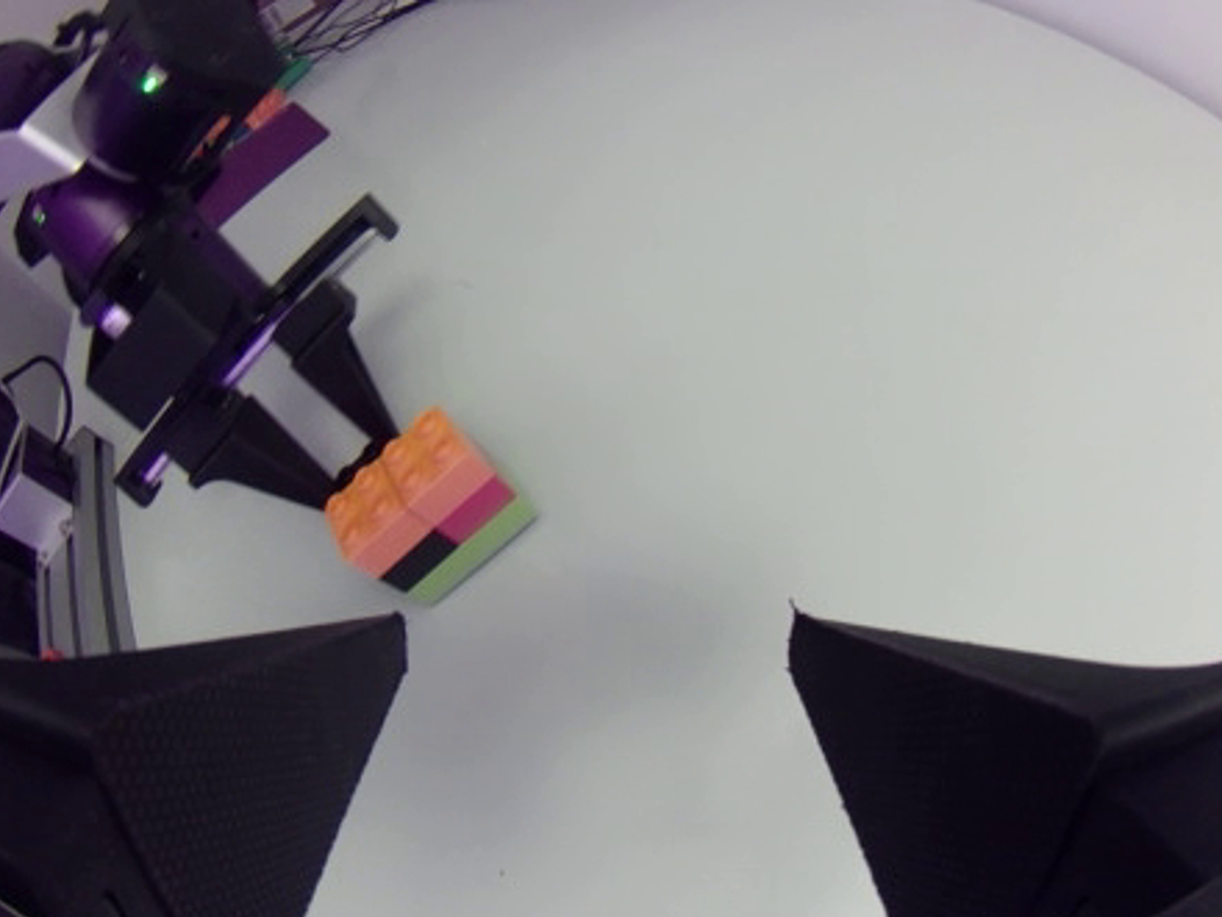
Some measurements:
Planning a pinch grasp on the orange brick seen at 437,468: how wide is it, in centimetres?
3.1

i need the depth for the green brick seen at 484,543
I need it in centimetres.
25.2

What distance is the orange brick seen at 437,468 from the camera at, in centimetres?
22.3

